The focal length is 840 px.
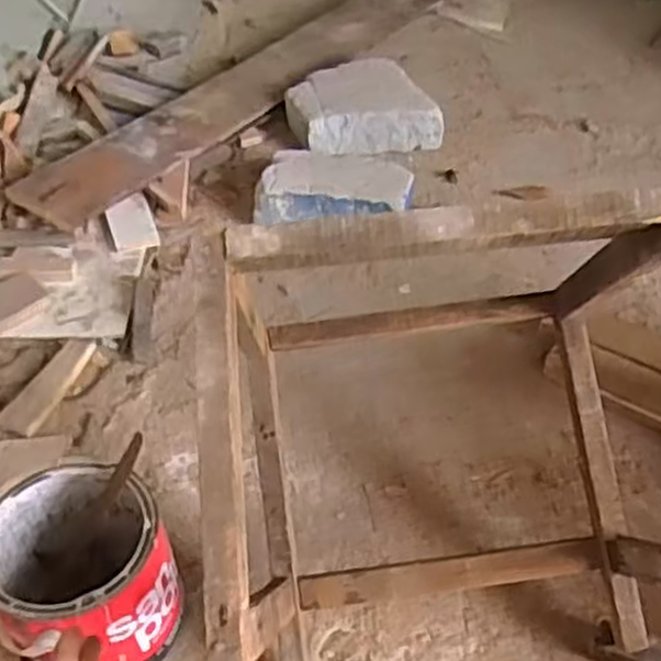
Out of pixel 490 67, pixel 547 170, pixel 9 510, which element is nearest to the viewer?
pixel 9 510

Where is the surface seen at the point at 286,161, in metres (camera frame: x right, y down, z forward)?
(-0.060, -0.231, 1.176)

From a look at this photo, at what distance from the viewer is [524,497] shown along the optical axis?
893 mm

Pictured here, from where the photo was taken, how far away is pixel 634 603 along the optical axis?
0.721 meters

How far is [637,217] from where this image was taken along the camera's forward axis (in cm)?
50.0

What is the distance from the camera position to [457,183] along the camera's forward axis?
4.123 feet

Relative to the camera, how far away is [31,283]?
1098 millimetres

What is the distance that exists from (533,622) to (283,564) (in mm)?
256

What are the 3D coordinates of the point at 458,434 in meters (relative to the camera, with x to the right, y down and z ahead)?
(0.146, 0.119, 0.947)

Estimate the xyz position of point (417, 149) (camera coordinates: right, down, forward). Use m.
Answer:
(0.136, -0.278, 1.312)

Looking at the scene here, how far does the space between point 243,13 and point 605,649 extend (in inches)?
50.56

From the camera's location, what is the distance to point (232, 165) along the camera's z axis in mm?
1291

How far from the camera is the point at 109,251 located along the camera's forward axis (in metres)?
1.143

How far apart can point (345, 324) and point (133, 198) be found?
0.531 m

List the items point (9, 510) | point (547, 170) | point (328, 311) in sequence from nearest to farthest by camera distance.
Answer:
point (9, 510) → point (328, 311) → point (547, 170)

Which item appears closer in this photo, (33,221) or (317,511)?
(317,511)

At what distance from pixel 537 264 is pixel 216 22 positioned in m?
0.783

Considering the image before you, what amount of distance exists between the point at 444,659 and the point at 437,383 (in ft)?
1.121

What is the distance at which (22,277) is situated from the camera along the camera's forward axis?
1.102 meters

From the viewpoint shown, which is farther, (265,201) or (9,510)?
(265,201)

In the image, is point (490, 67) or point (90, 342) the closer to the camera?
point (90, 342)

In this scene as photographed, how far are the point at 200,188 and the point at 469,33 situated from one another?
630 millimetres

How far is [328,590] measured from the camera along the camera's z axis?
2.447 feet
